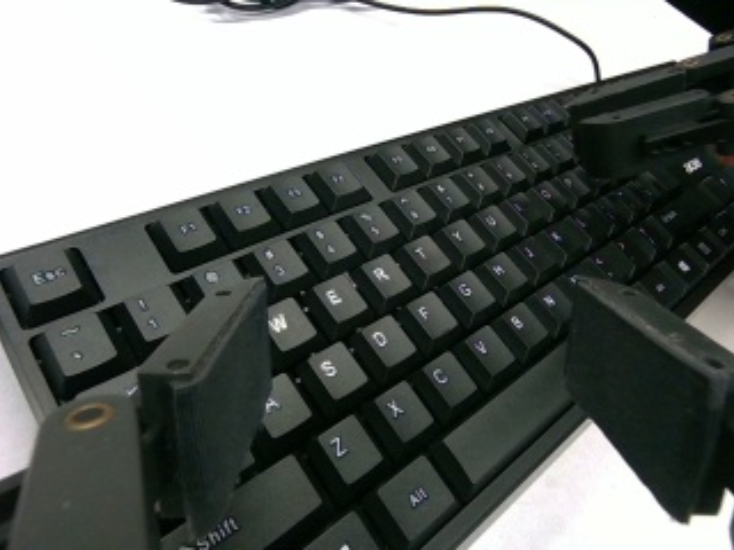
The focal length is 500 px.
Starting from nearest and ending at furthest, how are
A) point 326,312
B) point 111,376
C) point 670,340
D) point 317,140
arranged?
point 670,340
point 111,376
point 326,312
point 317,140

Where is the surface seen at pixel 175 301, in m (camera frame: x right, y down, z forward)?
(-0.052, 0.007, 0.136)

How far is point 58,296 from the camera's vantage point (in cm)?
12.7

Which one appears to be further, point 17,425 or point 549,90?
point 549,90

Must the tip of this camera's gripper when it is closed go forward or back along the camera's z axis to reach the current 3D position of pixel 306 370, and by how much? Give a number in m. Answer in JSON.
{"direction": "forward", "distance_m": 0.024}

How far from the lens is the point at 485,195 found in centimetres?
19.8

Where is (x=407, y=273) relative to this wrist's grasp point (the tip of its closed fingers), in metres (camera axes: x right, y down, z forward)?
(0.001, -0.008, 0.056)

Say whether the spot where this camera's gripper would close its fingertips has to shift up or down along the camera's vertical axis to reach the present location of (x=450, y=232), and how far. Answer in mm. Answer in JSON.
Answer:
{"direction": "up", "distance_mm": 23}

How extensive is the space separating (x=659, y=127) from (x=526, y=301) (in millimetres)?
77

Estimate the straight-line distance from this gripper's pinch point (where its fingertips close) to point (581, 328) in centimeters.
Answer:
3.4

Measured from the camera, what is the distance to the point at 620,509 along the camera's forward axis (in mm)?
160

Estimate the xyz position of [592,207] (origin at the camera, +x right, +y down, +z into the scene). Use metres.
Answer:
(0.100, -0.030, 0.216)

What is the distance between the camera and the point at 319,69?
257 mm

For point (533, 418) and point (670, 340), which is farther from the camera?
point (533, 418)

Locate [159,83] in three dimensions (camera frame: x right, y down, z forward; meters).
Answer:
(-0.089, -0.083, 0.217)

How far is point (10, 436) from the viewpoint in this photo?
126 mm

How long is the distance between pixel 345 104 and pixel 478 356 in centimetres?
14.9

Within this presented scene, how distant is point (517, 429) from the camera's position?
0.146m

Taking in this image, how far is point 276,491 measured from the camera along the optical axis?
118 mm

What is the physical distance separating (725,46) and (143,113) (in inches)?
9.30

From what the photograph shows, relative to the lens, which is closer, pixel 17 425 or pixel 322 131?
pixel 17 425

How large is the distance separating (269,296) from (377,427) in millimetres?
49

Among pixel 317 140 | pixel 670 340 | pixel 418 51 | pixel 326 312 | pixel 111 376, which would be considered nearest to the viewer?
pixel 670 340

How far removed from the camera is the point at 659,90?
185 mm

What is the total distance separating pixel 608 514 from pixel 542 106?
18.9 cm

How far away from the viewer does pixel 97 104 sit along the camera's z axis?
0.654ft

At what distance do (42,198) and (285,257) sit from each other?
0.285 ft
